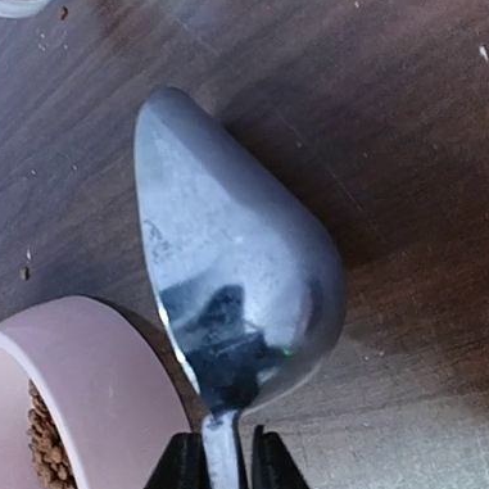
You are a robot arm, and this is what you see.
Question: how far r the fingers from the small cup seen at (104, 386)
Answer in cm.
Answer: ~9.0 cm

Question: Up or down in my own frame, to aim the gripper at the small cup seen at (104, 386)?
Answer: down

